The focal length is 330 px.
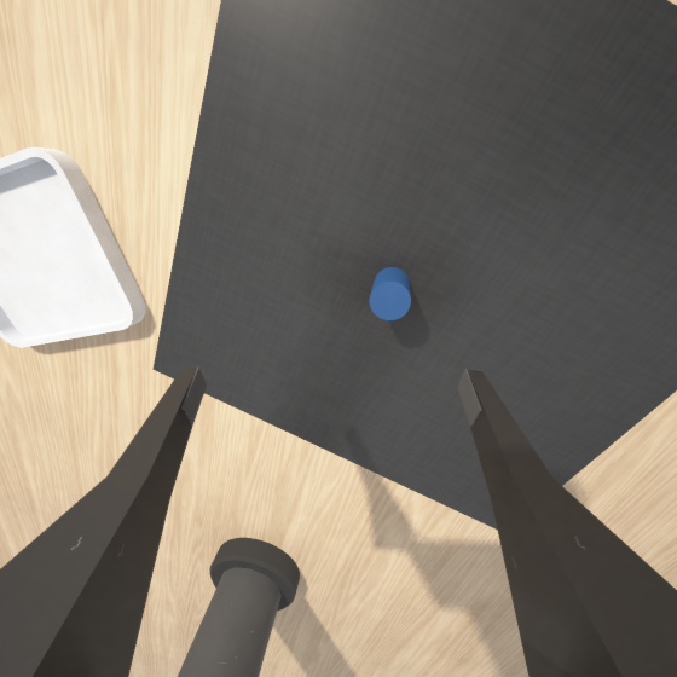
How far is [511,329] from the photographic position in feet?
0.63

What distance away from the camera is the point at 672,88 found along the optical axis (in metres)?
0.14

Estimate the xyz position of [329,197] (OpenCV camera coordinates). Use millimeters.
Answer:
(-5, -76, 177)

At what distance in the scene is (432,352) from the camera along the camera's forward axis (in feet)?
0.67

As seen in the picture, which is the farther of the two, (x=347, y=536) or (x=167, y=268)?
(x=347, y=536)

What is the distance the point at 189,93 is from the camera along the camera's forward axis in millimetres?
168

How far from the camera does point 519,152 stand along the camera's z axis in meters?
0.15

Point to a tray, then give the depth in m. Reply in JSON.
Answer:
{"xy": [58, 255], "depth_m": 0.219}

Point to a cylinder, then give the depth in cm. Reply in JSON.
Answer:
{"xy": [391, 294], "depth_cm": 16.3}

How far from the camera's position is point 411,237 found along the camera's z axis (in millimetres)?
179

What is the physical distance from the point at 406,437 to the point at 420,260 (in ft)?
0.42

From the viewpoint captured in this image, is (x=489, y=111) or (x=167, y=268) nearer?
(x=489, y=111)

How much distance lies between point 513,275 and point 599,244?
0.04 meters

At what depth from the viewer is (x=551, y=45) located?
13.7 cm

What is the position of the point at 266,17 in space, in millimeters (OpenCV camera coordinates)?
(-33, -147, 149)

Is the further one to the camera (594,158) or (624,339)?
(624,339)

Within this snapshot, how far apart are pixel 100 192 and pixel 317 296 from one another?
0.478 feet

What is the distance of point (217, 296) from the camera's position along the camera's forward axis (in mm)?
215

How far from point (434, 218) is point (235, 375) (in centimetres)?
17.0
